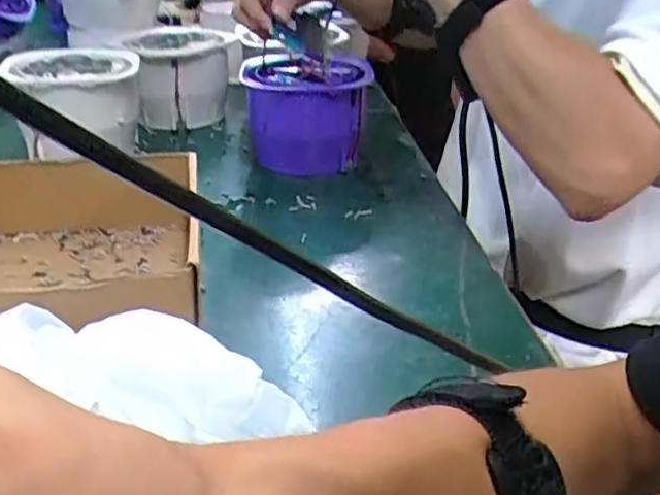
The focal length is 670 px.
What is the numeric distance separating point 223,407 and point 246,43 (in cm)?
56.0

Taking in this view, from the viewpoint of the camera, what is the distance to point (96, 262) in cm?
53.1

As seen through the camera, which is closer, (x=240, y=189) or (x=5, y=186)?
(x=5, y=186)

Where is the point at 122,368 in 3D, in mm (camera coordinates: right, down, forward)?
(-109, 63, 350)

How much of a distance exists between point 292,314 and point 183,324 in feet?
0.435

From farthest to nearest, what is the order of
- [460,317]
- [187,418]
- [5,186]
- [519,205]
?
[519,205], [5,186], [460,317], [187,418]

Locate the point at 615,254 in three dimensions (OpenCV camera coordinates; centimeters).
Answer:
(25.8, 0.6, 60.2)

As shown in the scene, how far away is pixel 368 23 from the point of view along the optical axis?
78.4 centimetres

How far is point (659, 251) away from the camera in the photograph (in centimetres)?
61.4

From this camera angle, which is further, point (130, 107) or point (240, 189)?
point (130, 107)

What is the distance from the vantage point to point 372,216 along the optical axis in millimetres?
615

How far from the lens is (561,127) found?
442mm

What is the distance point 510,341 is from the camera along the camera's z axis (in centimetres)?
46.1

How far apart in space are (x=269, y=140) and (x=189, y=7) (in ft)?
2.637

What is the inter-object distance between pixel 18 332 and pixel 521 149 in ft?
1.116

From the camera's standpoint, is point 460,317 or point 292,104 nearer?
point 460,317

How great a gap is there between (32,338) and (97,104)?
0.359 meters

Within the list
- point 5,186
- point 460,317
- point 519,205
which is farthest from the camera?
point 519,205

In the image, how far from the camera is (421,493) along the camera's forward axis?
0.547 ft

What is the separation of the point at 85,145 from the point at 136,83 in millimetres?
634

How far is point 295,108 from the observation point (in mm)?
643

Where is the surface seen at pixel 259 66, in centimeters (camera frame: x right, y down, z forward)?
(-7.1, -18.3, 67.5)

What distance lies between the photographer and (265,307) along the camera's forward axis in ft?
1.690
